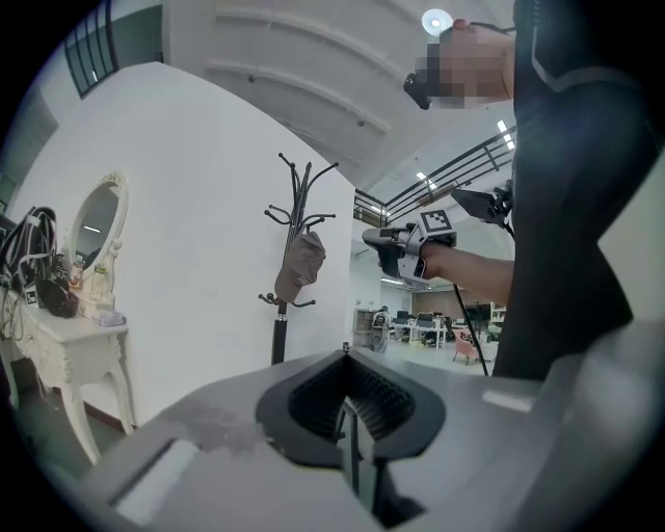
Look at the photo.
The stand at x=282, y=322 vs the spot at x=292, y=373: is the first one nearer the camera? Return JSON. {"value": false}
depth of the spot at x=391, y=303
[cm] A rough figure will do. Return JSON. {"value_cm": 616}
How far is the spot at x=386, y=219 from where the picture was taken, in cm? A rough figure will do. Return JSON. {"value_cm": 380}
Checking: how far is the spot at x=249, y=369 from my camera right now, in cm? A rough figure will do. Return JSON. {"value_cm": 69}
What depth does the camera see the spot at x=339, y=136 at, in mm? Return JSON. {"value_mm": 4313}
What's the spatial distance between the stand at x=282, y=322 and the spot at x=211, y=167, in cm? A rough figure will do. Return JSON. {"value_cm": 107}
